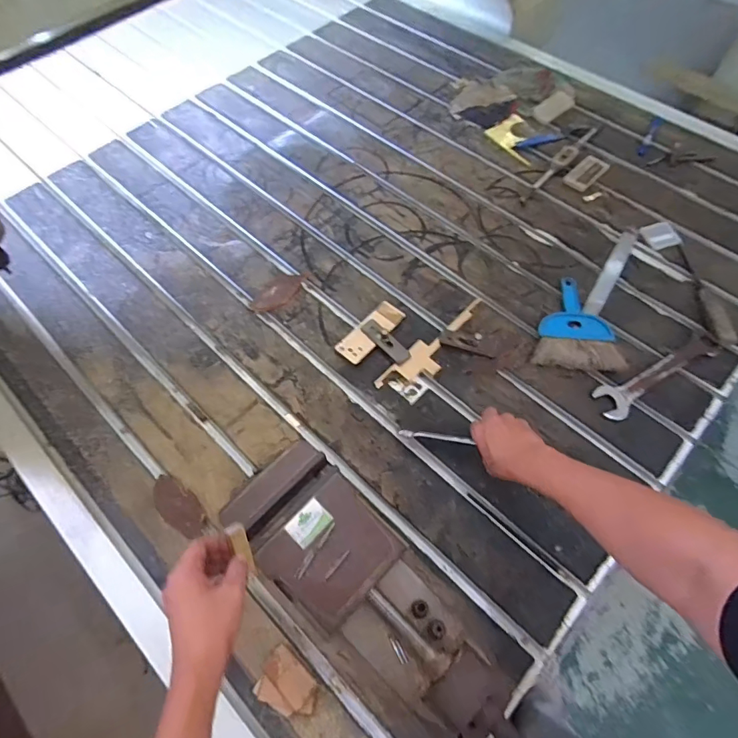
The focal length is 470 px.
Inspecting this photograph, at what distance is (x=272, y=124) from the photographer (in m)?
1.119

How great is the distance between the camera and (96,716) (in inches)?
51.33

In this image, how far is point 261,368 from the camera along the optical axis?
800 mm

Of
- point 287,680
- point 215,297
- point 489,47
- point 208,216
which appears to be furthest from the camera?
point 489,47

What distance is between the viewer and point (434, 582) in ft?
2.101

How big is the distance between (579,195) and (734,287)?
332 mm

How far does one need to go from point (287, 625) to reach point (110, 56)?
1.446 metres

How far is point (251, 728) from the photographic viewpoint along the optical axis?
56.5 cm

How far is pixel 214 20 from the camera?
4.446 ft

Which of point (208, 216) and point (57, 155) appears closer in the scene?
point (208, 216)

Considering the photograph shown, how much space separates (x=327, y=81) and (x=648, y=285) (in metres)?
0.878

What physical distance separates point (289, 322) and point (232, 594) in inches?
20.04

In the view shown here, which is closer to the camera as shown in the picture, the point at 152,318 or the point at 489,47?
the point at 152,318

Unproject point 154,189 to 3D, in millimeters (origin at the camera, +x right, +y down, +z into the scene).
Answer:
(-456, -382, 1008)

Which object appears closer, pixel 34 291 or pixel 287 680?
pixel 287 680

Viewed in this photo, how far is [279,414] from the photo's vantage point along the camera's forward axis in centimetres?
75.7

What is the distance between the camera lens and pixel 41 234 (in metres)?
0.956

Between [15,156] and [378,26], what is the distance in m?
1.017

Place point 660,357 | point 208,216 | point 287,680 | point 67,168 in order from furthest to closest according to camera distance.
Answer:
point 67,168 > point 208,216 > point 660,357 > point 287,680

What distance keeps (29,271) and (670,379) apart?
116.8cm

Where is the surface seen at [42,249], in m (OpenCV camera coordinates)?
(-0.650, -0.238, 0.942)

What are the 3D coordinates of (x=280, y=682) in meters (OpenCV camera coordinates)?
(-0.108, 0.384, 0.579)

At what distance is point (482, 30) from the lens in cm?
130.1
